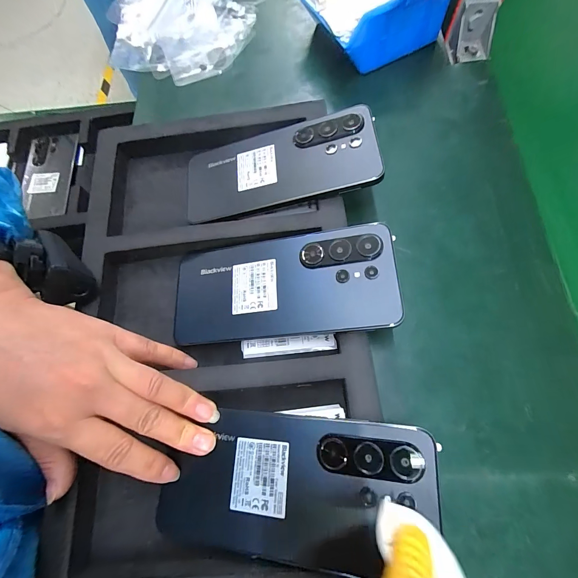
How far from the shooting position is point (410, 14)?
29.8cm

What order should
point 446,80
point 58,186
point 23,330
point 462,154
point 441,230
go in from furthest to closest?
point 58,186, point 446,80, point 462,154, point 441,230, point 23,330

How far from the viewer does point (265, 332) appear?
0.220 metres

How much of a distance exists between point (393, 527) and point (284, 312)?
0.136 metres

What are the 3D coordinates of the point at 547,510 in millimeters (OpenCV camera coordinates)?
(166, 142, 199)

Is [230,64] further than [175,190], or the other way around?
[230,64]

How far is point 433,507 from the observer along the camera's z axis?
164 millimetres

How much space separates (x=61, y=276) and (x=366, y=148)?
247 mm

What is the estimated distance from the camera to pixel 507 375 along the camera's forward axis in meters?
0.220

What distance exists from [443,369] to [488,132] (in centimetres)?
23.9

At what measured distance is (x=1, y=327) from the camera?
170 millimetres

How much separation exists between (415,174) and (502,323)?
6.02 inches

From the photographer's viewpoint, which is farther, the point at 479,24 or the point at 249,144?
the point at 479,24

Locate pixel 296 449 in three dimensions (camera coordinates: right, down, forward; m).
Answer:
(0.005, 0.099, 0.192)

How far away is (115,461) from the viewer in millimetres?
179

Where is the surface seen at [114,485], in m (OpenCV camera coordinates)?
(-0.119, 0.134, 0.211)

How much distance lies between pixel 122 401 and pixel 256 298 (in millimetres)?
106

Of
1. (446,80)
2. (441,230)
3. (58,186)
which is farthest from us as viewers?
(58,186)

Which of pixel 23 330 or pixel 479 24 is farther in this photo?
pixel 479 24

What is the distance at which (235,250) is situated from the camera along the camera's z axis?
24.9cm

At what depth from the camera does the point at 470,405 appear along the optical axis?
22.0 centimetres

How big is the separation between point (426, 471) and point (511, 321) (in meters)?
0.136

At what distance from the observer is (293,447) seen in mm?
193
